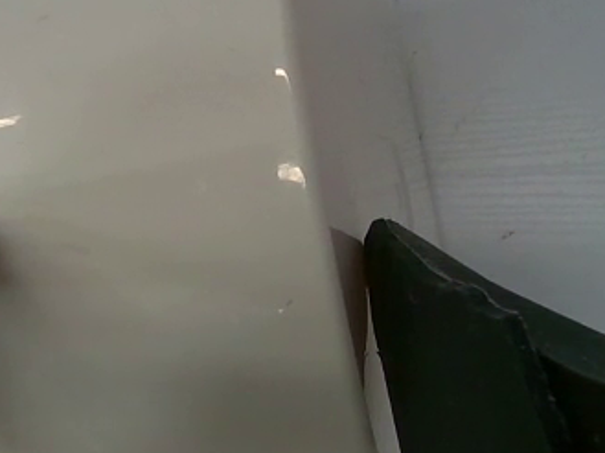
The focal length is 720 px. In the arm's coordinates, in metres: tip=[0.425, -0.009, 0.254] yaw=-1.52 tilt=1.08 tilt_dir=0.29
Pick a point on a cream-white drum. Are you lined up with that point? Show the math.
Cream-white drum: at (146, 76)
Where the gripper would land if lowered vertically: (170, 233)
Gap right in the picture: about 0.002 m
Gap up in the picture: about 0.030 m
Picture right, in the arm's axes = (cos(yaw), sin(yaw)) = (cos(-1.52), sin(-1.52)) = (0.051, -0.999)
Picture up, in the arm's axes = (-sin(yaw), cos(yaw)) = (0.999, 0.051)
Move = gap right * picture right + gap up * picture up = 0.002 * (0.051, -0.999) + 0.030 * (0.999, 0.051) = (0.030, 0.000) m
New position = tip + move = (0.425, -0.009) + (0.030, 0.000) = (0.455, -0.009) m
Length of the move = sqrt(0.030^2 + 0.000^2) = 0.030 m
Lined up (within 0.02 m)? 0.030 >= 0.02, so no
